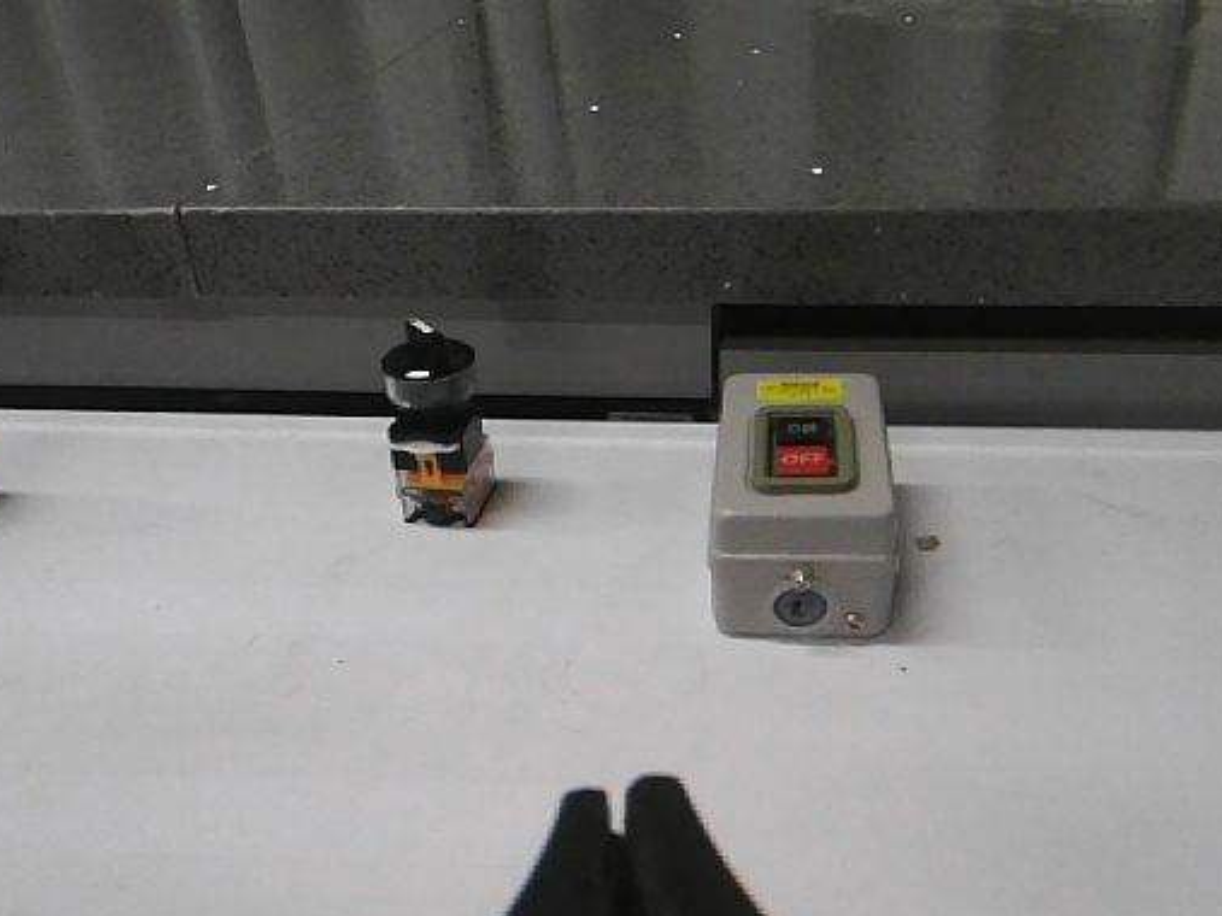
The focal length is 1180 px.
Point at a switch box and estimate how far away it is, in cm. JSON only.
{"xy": [803, 507], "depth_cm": 36.2}
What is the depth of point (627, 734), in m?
0.356
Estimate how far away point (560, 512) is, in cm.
46.4
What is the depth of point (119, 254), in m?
0.508
